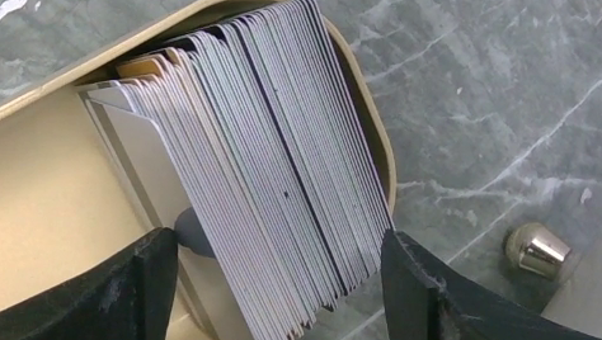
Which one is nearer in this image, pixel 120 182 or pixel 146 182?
pixel 146 182

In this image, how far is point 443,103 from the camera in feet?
0.81

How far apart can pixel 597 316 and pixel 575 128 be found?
122 millimetres

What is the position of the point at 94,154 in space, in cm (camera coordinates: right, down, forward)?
(-6.7, -0.5, 17.8)

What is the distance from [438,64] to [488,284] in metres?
0.12

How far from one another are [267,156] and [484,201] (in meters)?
0.16

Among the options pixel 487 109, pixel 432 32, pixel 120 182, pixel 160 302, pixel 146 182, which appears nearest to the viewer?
pixel 160 302

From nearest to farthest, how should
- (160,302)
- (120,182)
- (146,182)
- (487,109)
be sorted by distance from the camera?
(160,302), (146,182), (120,182), (487,109)

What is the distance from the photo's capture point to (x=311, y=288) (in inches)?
6.21

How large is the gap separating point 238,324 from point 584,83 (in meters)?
0.24

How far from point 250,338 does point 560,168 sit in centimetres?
21.4

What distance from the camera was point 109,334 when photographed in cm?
9.5

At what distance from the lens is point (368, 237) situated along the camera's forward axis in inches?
6.52

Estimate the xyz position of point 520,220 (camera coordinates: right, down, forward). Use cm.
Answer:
(11.4, 2.6, 28.5)

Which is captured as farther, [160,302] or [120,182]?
[120,182]

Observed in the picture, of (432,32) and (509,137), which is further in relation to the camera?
(509,137)

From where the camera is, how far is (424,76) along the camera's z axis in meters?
0.24

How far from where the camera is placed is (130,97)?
5.08 inches

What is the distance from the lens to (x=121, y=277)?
0.10 m

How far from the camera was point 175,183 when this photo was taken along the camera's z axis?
13.8cm

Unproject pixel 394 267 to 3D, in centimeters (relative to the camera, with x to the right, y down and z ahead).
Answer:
(2.1, 2.2, 12.6)

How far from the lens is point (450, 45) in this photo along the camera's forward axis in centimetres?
24.5

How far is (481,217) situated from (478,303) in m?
0.19
